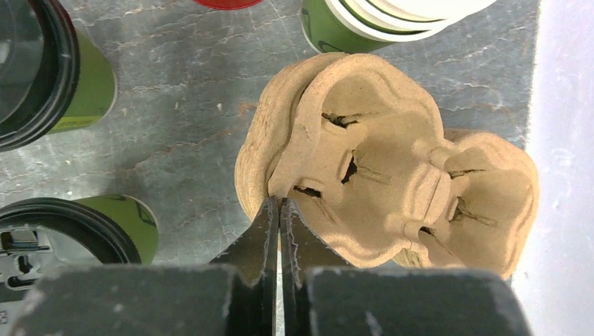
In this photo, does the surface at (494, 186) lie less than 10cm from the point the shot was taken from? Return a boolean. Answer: False
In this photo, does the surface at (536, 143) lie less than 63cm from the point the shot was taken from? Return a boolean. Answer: True
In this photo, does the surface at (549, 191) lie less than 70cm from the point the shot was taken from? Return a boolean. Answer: True
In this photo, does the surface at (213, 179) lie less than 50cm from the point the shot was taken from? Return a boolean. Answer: True
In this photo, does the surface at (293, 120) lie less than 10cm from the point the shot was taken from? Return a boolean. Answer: False
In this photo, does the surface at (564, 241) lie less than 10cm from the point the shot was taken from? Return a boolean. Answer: False
